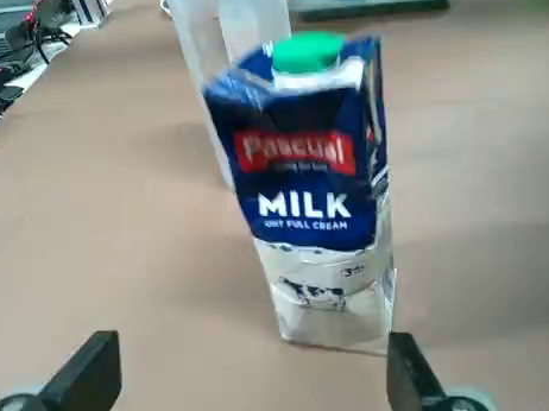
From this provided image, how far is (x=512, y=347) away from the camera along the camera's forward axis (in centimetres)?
29.3

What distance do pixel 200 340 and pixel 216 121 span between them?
0.191m

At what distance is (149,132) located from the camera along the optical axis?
1.826ft

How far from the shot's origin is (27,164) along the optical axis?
21.71 inches

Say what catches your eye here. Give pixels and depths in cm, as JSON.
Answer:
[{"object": "milk carton", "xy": [315, 194], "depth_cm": 22.1}]

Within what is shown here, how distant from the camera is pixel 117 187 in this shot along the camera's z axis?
487 millimetres

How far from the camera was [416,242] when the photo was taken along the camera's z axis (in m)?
0.367

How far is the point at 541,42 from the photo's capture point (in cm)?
55.6

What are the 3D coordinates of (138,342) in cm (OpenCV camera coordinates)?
(-10.1, 10.1, 34.5)

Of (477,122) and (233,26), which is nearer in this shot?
(233,26)

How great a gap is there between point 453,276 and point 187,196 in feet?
0.836

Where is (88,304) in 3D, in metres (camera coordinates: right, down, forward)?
(-0.151, 0.080, 0.379)

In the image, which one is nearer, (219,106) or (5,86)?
(219,106)

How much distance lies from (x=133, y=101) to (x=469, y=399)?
1.974ft

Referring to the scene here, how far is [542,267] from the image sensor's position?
330 millimetres

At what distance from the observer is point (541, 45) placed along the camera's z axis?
54.9 cm

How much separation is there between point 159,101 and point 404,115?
1.043ft

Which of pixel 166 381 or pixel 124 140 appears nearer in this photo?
pixel 166 381
